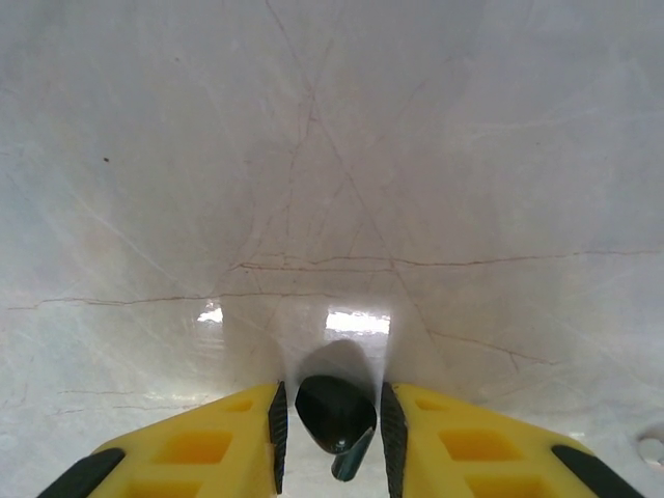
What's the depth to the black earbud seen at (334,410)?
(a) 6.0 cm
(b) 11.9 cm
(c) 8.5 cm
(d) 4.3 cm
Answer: c
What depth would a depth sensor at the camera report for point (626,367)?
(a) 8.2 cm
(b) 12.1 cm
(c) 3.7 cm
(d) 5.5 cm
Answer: a
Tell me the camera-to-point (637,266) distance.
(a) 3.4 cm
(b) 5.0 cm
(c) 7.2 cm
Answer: c
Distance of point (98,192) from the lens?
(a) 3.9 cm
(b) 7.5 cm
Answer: b
